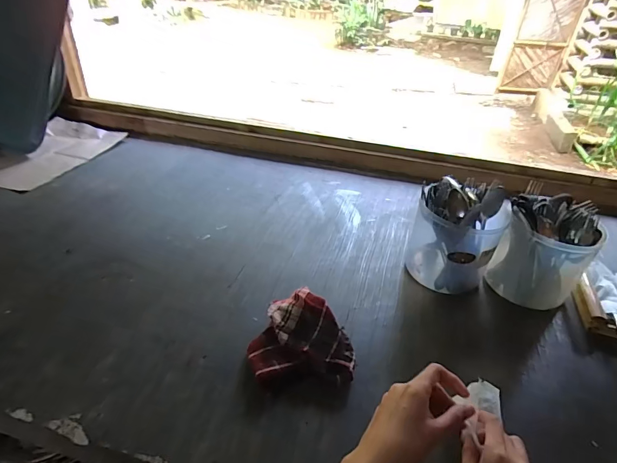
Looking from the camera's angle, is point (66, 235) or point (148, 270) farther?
point (66, 235)

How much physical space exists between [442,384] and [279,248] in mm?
403

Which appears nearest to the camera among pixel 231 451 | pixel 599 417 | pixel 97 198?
pixel 231 451

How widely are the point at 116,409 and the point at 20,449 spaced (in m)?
0.452

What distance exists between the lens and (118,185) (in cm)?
88.9

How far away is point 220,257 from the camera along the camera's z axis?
2.215ft

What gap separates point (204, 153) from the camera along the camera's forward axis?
1.042 meters

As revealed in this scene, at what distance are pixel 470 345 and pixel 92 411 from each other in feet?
1.662

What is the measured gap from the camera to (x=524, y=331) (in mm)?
572

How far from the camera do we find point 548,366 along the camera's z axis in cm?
52.4

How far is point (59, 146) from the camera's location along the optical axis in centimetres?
101.6

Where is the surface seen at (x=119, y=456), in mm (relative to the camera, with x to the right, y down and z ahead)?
(-204, 243, 400)

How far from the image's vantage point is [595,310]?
0.559 meters

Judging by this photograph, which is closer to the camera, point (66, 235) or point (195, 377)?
point (195, 377)

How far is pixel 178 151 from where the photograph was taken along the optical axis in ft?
3.443

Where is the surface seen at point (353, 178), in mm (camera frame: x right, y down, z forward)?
(119, -141, 972)

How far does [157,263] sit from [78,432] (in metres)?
0.291

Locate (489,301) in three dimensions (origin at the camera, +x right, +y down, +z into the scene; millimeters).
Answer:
(304, 117, 616)

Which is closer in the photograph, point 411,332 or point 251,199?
point 411,332

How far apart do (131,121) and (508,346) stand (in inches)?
44.51

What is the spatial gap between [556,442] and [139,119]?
1.205m

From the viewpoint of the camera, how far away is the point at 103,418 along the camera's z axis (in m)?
0.428

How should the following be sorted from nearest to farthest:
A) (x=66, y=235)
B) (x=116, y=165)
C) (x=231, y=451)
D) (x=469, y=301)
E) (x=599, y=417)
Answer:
(x=231, y=451) → (x=599, y=417) → (x=469, y=301) → (x=66, y=235) → (x=116, y=165)
